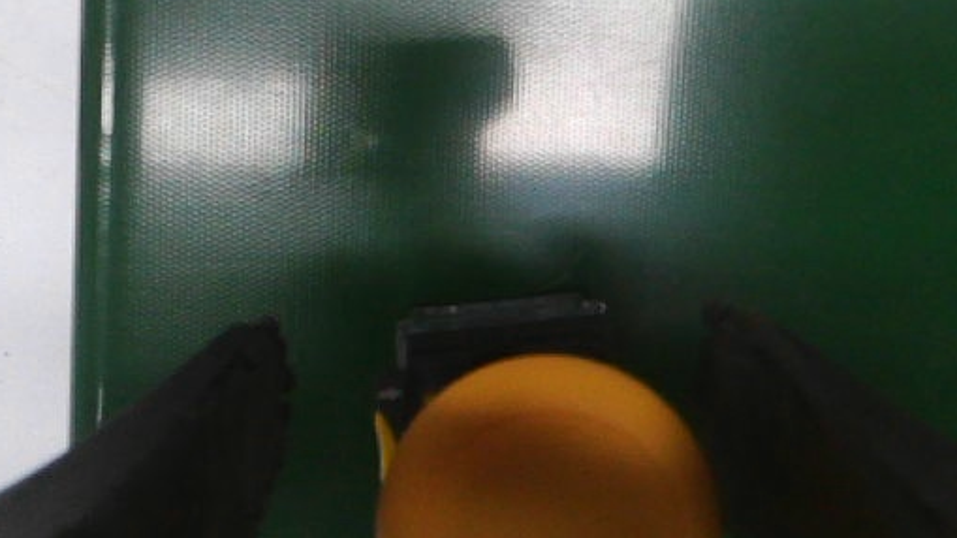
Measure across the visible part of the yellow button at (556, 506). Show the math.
Physical span ≈ 4.0 cm
Edges: (378, 506), (715, 506)
Span in pixels = 715 - 378 = 337 px
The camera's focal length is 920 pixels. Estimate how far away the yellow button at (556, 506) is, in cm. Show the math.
Distance from the camera = focal length * physical span / span in pixels = 920 * 4.0 / 337 = 10.9 cm
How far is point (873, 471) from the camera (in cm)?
8.4
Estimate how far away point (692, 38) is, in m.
0.17
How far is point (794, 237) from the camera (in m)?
0.18
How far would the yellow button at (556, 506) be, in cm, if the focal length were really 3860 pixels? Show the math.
Distance from the camera = focal length * physical span / span in pixels = 3860 * 4.0 / 337 = 45.8 cm
